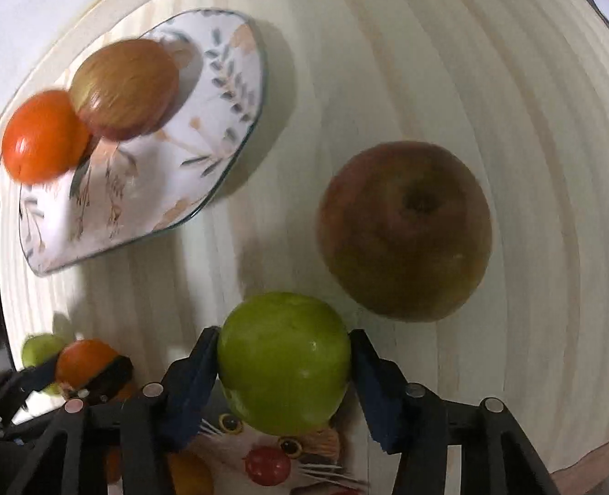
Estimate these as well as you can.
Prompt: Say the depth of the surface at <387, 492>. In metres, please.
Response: 0.12

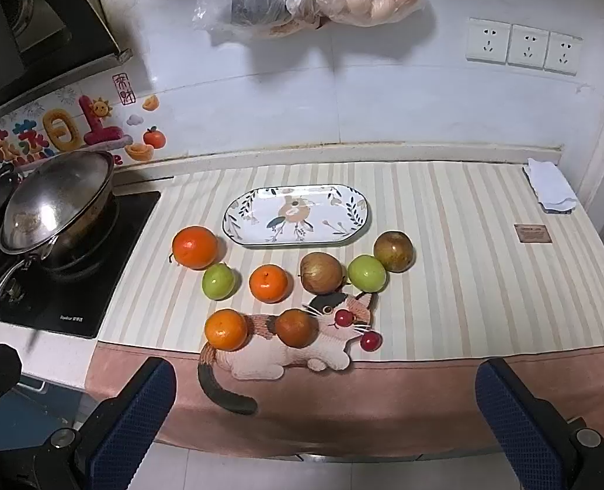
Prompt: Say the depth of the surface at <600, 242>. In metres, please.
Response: 0.55

